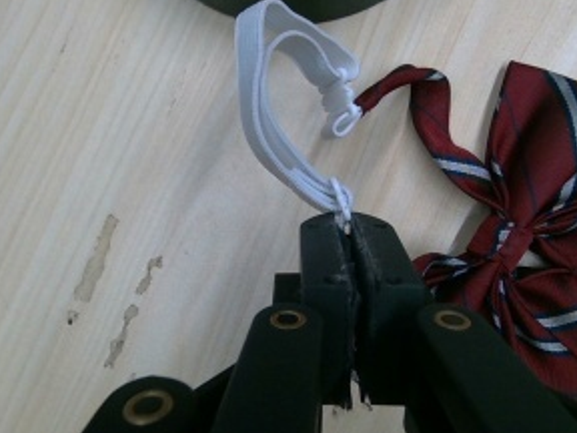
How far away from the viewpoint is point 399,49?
171mm

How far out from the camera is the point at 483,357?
6.2 centimetres

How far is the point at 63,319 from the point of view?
0.623 ft

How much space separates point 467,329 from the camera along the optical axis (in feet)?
0.226

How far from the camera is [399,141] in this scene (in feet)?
0.554

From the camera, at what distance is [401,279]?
7.9 cm

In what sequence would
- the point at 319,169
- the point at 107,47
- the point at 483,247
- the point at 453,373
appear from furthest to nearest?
the point at 107,47 > the point at 319,169 > the point at 483,247 > the point at 453,373

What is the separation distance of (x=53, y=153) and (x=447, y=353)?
19.0 cm

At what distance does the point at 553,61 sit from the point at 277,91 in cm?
10.7

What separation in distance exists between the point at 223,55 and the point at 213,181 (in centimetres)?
5.3

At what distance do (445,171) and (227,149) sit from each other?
0.285ft

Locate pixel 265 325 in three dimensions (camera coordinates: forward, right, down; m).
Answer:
(0.071, -0.004, 0.018)

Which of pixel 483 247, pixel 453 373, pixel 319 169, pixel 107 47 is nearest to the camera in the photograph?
pixel 453 373

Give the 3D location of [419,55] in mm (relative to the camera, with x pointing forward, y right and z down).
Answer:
(170, 52, -63)

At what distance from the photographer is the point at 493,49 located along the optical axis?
165mm

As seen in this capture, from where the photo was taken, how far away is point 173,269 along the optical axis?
0.182m

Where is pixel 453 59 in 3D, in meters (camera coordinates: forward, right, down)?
(0.167, 0.064, -0.061)

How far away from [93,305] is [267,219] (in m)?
0.084

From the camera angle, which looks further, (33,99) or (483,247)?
(33,99)

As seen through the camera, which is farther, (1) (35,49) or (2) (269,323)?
(1) (35,49)

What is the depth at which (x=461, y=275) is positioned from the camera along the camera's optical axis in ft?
0.491

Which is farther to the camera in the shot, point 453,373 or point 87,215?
point 87,215

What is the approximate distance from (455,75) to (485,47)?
0.051 feet
